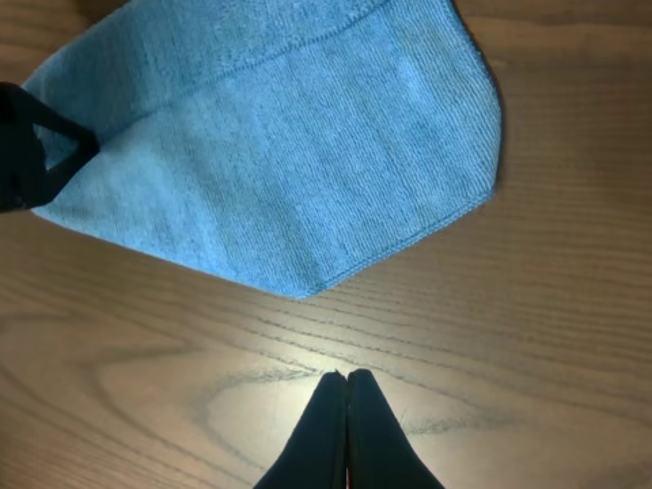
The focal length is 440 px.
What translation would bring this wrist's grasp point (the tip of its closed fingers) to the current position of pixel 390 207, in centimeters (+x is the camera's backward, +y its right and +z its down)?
(-14.4, 3.2, -5.5)

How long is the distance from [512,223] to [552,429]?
107 millimetres

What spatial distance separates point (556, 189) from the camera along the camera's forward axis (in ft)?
0.70

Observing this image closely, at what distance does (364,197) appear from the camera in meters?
0.24

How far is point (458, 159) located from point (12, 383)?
1.236 feet

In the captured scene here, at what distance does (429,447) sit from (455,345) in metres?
0.06

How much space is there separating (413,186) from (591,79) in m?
0.10

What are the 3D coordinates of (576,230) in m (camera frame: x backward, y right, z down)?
(-0.211, 0.123, -0.007)

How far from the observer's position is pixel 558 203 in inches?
8.39

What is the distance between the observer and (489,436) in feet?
0.75

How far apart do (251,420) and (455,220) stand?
17.6cm

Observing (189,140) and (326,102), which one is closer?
(326,102)

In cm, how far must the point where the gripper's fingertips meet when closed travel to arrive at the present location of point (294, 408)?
18.8

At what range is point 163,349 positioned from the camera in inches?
11.89

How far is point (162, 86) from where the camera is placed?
28.1cm

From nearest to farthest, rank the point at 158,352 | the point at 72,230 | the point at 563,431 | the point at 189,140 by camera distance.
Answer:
the point at 563,431
the point at 189,140
the point at 158,352
the point at 72,230

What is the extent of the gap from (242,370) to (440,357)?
0.12 m

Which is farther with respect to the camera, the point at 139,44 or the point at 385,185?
the point at 139,44

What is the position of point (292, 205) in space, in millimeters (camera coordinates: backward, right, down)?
(-257, -19, -23)

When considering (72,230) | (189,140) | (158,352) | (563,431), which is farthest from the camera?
(72,230)

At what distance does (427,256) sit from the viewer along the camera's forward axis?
0.24m

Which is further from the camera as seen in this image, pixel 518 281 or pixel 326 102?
pixel 326 102

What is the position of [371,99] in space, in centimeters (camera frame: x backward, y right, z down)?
(-24.0, 2.5, -7.9)

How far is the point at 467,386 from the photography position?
23.2 centimetres

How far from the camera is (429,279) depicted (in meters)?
0.24

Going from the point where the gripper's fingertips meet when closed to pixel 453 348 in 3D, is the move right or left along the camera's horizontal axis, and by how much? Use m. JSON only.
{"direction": "right", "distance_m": 0.065}

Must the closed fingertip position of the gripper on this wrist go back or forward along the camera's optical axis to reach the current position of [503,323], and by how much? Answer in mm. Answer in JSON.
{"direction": "forward", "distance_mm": 130}
